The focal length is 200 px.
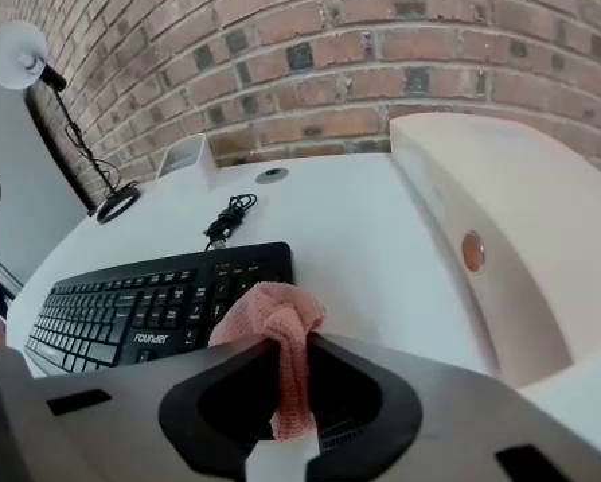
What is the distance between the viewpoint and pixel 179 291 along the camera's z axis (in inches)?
6.13

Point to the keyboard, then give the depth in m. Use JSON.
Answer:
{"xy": [143, 304], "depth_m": 0.153}

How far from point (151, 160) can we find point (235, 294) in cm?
57.7

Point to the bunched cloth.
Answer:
(269, 318)

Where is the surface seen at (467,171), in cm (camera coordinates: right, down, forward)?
(12.4, -5.0, 12.2)

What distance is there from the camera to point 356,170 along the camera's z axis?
281 mm

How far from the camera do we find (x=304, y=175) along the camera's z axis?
0.30 m

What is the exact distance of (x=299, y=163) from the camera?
1.126 ft

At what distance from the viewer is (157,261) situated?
189 millimetres

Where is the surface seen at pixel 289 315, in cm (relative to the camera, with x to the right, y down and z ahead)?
(-0.6, 3.9, 10.4)

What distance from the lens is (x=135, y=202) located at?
432 mm

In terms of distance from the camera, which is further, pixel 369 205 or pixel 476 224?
pixel 369 205

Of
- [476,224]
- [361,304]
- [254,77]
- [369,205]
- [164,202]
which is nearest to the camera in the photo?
[476,224]

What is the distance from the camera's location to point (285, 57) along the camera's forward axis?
25.3 centimetres

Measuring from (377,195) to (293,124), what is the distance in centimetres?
21.6

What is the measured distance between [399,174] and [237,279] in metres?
0.24

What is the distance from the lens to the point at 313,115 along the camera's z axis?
0.31 m

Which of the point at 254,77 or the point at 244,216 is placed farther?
the point at 254,77

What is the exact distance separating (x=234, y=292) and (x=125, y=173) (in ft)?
2.43
